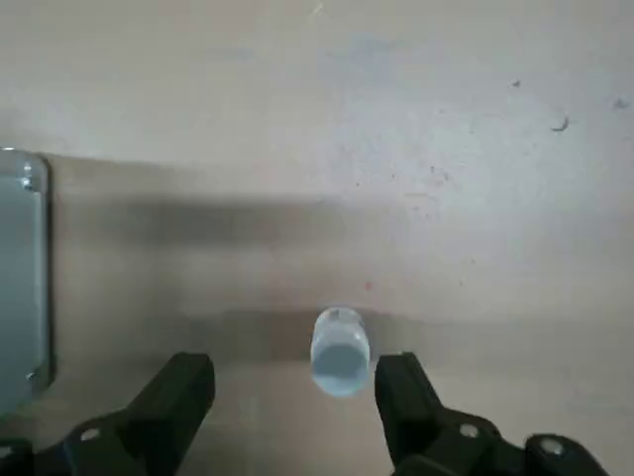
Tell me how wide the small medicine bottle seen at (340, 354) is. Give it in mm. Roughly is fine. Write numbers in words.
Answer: twenty-nine millimetres
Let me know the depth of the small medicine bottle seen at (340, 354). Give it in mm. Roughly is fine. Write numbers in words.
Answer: one hundred eighty-seven millimetres
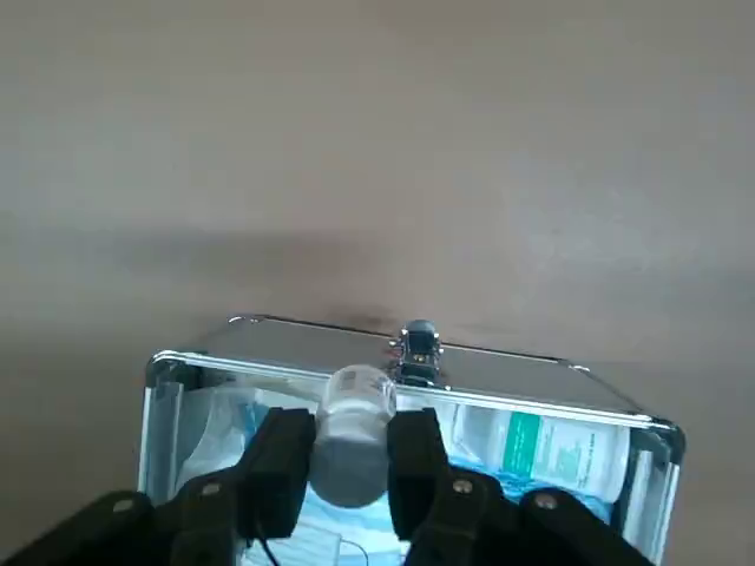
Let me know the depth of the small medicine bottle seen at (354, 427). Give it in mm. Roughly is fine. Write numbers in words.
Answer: one hundred twenty-nine millimetres
